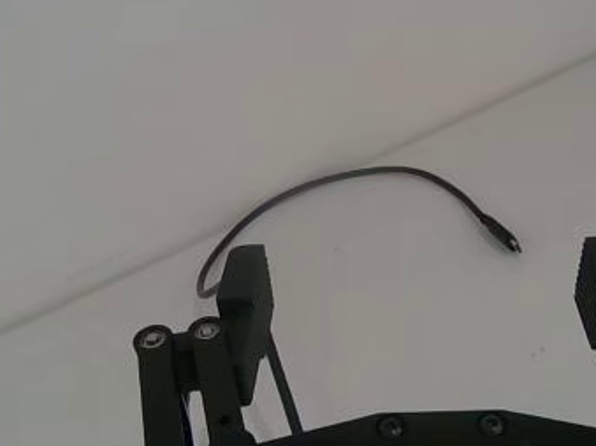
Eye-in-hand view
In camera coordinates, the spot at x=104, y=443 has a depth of 0.382 m.
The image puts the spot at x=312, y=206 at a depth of 0.510 m.
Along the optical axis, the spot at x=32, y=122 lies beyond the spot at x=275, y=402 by 0.089 m.
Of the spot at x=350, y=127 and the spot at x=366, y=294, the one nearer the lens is the spot at x=366, y=294.
